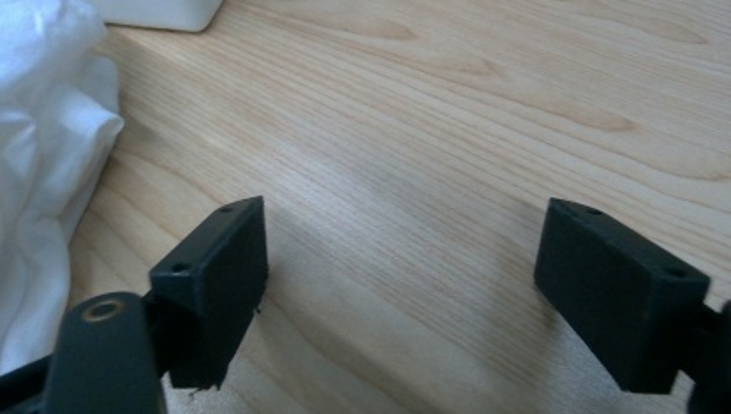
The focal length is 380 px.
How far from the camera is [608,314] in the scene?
0.069 metres

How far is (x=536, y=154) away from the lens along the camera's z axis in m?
0.121

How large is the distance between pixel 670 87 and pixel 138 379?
174 millimetres

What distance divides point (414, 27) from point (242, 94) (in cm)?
7.2

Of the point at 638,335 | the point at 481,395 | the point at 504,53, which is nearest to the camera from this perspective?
the point at 638,335

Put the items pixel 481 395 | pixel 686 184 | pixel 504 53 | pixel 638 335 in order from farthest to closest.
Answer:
pixel 504 53
pixel 686 184
pixel 481 395
pixel 638 335

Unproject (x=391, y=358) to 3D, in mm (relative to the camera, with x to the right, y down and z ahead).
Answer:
(6, 37, 93)

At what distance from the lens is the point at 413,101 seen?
132 millimetres

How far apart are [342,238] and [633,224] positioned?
8.3 cm

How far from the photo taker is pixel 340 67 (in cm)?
14.0

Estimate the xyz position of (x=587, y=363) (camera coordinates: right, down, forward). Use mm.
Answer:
(54, 38, 92)

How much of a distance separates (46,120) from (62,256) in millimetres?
40

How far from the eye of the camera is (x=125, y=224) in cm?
11.1

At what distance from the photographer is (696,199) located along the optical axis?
0.113 meters

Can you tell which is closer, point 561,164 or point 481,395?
point 481,395

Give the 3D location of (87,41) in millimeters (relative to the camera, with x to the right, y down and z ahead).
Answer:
(-89, -53, 122)

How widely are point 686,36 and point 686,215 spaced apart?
8.4 cm

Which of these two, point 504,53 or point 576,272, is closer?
point 576,272

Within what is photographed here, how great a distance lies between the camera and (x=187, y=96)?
13.4cm

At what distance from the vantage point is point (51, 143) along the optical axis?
108 mm

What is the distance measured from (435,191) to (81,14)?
125mm

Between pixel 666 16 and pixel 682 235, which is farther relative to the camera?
pixel 666 16

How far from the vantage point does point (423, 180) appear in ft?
0.384
